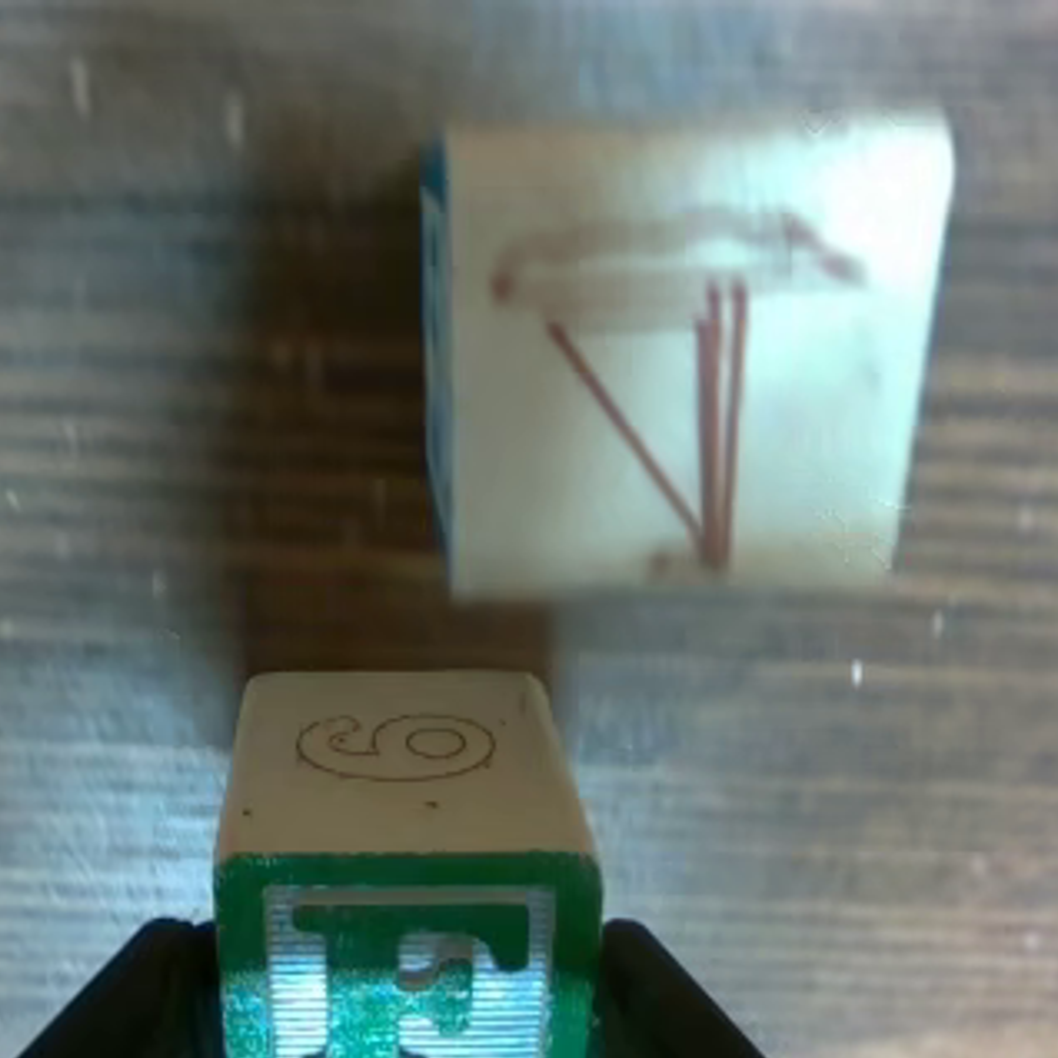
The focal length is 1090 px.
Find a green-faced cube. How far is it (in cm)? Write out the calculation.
Position in the image: (407, 846)
Opposite edges: (217, 904), (597, 904)
Span in the image = 597 - 217 = 380 px
Physical span: about 2.9 cm
Depth = focal length * physical span / span in the image = 1090 * 2.9 / 380 = 8.3 cm
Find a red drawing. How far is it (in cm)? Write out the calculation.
Position in the image: (613, 277)
Opposite edges: (605, 413), (823, 243)
Span in the image = sqrt((823 - 605)^2 + (413 - 243)^2) = 276 px
Physical span: about 1.6 cm
Depth = focal length * physical span / span in the image = 1090 * 1.6 / 276 = 6.3 cm
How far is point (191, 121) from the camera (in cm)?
9.0
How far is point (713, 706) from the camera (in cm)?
11.1
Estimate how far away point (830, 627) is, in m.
0.11
